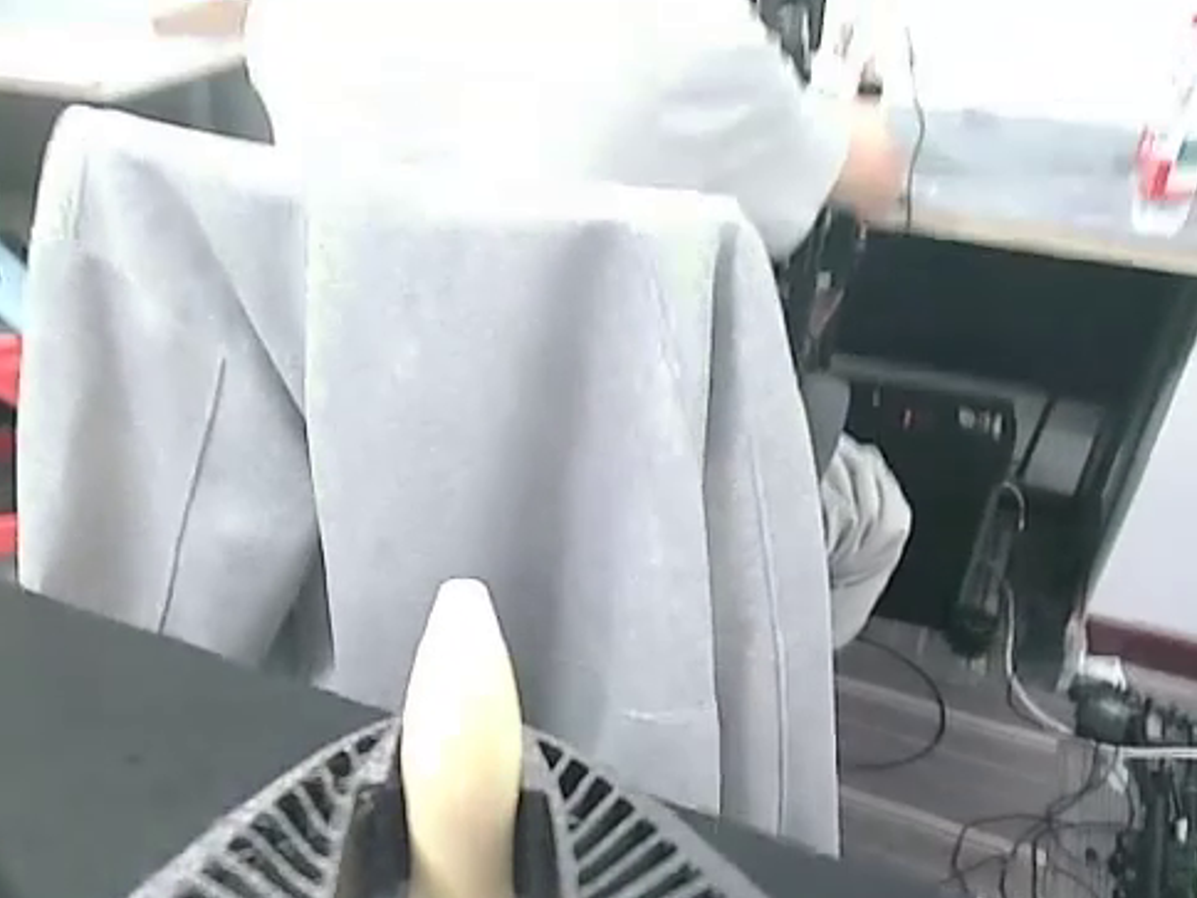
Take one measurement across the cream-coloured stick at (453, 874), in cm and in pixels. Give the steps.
Real size ≈ 1.2 cm
Opposite edges: (411, 874), (513, 874)
Apparent size = 513 − 411 = 102 px
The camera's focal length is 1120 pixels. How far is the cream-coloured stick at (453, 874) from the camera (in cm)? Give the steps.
Depth = focal length × real size ÷ apparent size = 1120 × 1.2 ÷ 102 = 13.2 cm
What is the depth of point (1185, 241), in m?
1.22
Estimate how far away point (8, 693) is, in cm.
59.1
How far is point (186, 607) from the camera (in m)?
0.86
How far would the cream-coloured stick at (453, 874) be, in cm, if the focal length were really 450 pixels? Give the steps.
Depth = focal length × real size ÷ apparent size = 450 × 1.2 ÷ 102 = 5.3 cm
